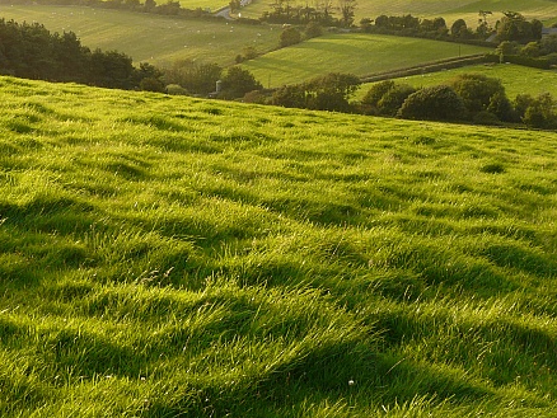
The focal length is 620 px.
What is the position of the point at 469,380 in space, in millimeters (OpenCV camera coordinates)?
(1460, 1296, 4803)

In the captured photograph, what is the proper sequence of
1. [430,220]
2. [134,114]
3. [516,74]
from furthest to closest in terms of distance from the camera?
[516,74], [134,114], [430,220]

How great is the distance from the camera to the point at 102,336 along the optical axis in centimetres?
478

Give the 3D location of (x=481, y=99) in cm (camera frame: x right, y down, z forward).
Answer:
(2007, -1084, 5998)

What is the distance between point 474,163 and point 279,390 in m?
10.5

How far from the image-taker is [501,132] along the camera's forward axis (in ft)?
82.4

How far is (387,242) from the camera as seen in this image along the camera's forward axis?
7.48 meters

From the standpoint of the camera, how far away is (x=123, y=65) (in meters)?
38.6

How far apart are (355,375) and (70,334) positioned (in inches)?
85.4

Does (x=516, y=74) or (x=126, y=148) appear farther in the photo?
(x=516, y=74)

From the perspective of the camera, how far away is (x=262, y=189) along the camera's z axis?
9292 mm

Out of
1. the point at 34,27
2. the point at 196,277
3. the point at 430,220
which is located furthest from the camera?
the point at 34,27

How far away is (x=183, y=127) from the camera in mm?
13885

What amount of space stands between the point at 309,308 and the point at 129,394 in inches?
71.3

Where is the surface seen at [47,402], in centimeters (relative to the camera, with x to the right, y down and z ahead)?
(-145, 121, 406)

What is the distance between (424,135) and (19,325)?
14.8 meters

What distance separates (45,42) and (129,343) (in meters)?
35.6

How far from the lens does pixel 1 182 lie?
789 cm

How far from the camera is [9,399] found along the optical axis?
4064 mm

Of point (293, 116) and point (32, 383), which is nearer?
point (32, 383)

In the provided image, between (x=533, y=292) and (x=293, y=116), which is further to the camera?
(x=293, y=116)

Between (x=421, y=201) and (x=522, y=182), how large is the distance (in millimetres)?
3684

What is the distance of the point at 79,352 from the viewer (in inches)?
181
